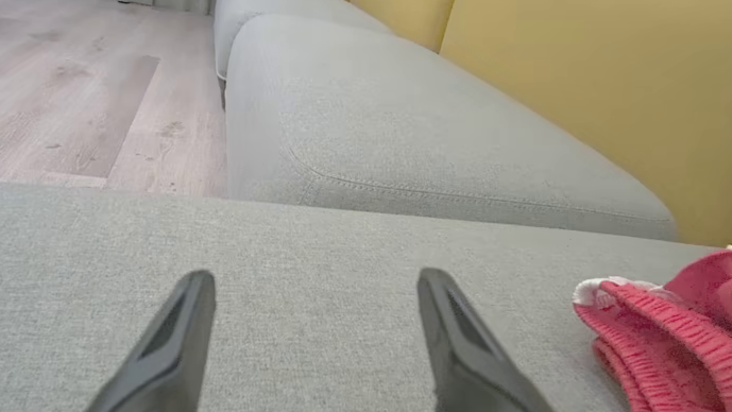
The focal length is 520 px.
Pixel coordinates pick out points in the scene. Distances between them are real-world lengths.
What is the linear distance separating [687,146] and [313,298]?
73.0 centimetres

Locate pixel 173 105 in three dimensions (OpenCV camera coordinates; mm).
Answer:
(-620, -324, 1648)

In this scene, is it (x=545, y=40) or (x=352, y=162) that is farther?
(x=545, y=40)

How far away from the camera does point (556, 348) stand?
0.277 meters

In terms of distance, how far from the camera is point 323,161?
58.6cm

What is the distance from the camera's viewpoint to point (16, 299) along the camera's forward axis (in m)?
0.215

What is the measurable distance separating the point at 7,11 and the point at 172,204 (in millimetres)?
2627

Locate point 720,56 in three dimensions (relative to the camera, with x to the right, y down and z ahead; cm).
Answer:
(49.0, -20.6, 77.7)

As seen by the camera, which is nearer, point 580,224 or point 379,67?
point 580,224

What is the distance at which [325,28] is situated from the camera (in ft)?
4.434

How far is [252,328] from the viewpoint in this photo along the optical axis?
0.772ft

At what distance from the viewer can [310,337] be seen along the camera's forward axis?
0.787 feet

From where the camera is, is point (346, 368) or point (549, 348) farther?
point (549, 348)

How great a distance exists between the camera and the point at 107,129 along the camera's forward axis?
1353 millimetres

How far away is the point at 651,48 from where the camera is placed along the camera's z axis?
2.921 ft

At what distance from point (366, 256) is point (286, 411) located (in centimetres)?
14.3

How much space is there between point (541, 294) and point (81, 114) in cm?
144.1
